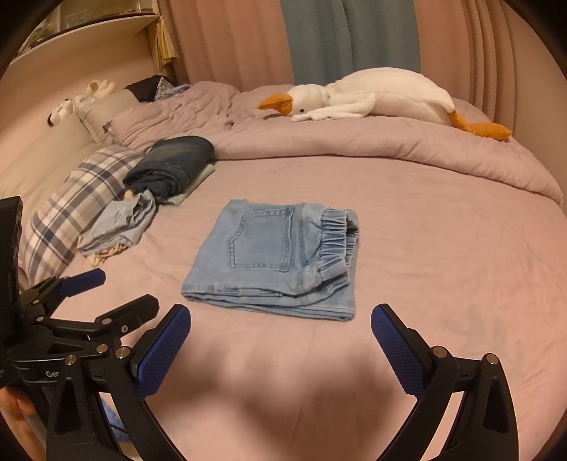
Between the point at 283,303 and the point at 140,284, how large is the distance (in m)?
0.26

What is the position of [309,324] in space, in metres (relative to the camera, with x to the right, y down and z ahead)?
(0.030, 0.094, 0.234)

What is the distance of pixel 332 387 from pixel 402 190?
0.37 metres

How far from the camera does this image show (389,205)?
35.5cm

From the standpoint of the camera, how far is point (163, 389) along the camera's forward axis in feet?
0.62

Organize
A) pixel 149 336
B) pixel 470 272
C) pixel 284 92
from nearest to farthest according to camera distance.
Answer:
pixel 149 336 < pixel 470 272 < pixel 284 92

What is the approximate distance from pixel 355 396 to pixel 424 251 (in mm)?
221

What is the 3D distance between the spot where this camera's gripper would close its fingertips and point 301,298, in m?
0.11

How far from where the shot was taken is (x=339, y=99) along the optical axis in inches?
23.77

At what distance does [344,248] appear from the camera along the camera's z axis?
0.24 meters

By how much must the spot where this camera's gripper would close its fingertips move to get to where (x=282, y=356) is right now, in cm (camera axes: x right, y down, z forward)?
(-0.2, 8.7, 8.3)

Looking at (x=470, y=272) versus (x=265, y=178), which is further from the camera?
(x=265, y=178)

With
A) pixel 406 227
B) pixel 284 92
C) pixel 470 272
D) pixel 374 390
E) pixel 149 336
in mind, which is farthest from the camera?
pixel 284 92

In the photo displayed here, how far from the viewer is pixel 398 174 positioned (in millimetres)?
422

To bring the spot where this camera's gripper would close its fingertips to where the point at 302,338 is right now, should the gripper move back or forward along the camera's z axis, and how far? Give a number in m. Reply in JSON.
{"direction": "forward", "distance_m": 0.095}

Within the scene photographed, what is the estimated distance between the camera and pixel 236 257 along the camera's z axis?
1.005 feet

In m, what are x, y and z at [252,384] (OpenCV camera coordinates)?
(-0.033, 0.150, 0.192)

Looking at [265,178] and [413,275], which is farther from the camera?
[265,178]

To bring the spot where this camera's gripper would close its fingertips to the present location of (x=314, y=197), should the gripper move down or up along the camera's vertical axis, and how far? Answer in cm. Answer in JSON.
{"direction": "up", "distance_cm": 12.0}

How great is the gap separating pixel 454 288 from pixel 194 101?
48.36 inches

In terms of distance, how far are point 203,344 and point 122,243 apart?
0.32m

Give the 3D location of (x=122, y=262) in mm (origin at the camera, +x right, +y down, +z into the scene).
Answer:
(-338, 45, 367)

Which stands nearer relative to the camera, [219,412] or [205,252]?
[219,412]

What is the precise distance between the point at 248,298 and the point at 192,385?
0.420ft

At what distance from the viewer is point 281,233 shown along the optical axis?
0.30m

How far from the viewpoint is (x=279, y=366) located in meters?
0.20

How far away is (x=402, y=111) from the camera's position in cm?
51.2
